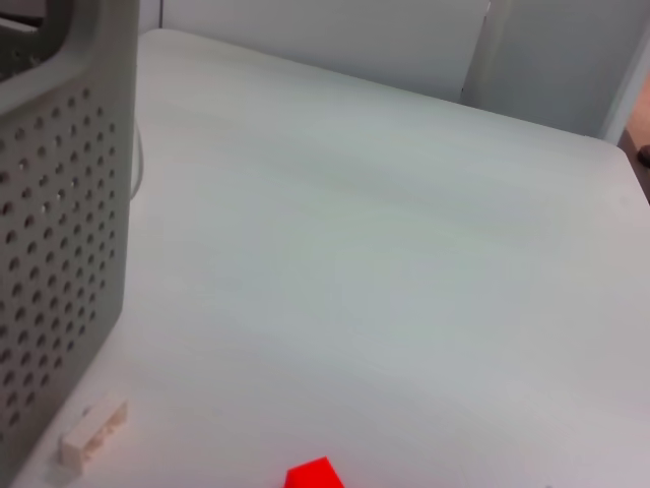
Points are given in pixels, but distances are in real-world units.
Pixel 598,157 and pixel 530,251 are 27cm apart.
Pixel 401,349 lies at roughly 36cm from the camera.
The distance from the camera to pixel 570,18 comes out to 77cm.
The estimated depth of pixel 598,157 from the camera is 69cm.
